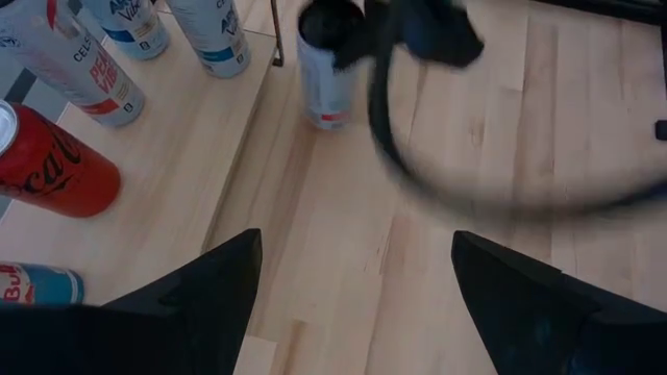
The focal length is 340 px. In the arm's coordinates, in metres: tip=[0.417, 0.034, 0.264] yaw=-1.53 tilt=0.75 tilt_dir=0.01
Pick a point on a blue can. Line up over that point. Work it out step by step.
Blue can: pixel (33, 284)
Going straight down, the gripper lands at: (339, 307)
Gap right in the picture ≈ -0.238 m
Gap up in the picture ≈ 0.009 m
Picture right, in the arm's axes = (cos(yaw), sin(yaw)) = (cos(-1.53), sin(-1.53)) = (0.041, -0.999)
Picture up, in the arm's axes = (-sin(yaw), cos(yaw)) = (0.999, 0.041)
Move = gap right × picture right + gap up × picture up = -0.238 × (0.041, -0.999) + 0.009 × (0.999, 0.041) = (-0.001, 0.238) m
Goal = tip + move = (0.417, 0.034) + (-0.001, 0.238) = (0.416, 0.272) m
Distance to move = √((-0.001)² + 0.238²) = 0.238 m
Lined up before the move (within 0.02 m)? 0.238 ≥ 0.02, so no
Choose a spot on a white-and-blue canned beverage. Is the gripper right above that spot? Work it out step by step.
White-and-blue canned beverage: pixel (206, 17)
Going straight down, the gripper lands at: (339, 307)
Gap right in the picture ≈ -0.123 m
Gap up in the picture ≈ 0.236 m
Picture right, in the arm's axes = (cos(yaw), sin(yaw)) = (cos(-1.53), sin(-1.53)) = (0.041, -0.999)
Picture up, in the arm's axes = (-sin(yaw), cos(yaw)) = (0.999, 0.041)
Move = gap right × picture right + gap up × picture up = -0.123 × (0.041, -0.999) + 0.236 × (0.999, 0.041) = (0.231, 0.133) m
Goal = tip + move = (0.417, 0.034) + (0.231, 0.133) = (0.648, 0.167) m
Distance to move = √(0.231² + 0.133²) = 0.267 m
Lined up (within 0.02 m)? 0.267 ≥ 0.02, so no
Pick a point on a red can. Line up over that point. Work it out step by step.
Red can: pixel (58, 176)
Going straight down, the gripper lands at: (339, 307)
Gap right in the picture ≈ -0.225 m
Gap up in the picture ≈ 0.088 m
Picture right, in the arm's axes = (cos(yaw), sin(yaw)) = (cos(-1.53), sin(-1.53)) = (0.041, -0.999)
Picture up, in the arm's axes = (-sin(yaw), cos(yaw)) = (0.999, 0.041)
Move = gap right × picture right + gap up × picture up = -0.225 × (0.041, -0.999) + 0.088 × (0.999, 0.041) = (0.079, 0.228) m
Goal = tip + move = (0.417, 0.034) + (0.079, 0.228) = (0.496, 0.262) m
Distance to move = √(0.079² + 0.228²) = 0.241 m
Lined up before the move (within 0.02 m)? 0.241 ≥ 0.02, so no
